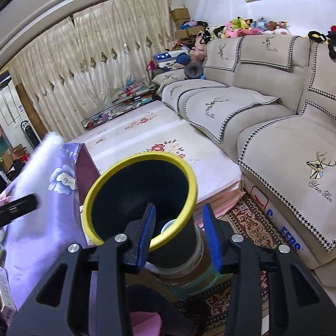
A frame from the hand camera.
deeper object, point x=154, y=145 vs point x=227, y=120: point x=154, y=145
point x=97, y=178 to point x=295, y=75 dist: 1.331 m
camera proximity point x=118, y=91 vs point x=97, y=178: point x=97, y=178
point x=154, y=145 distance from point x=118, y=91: 1.822 m
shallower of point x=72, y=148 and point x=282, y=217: point x=72, y=148
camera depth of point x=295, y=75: 0.665 m
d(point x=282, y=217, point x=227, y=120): 0.586 m
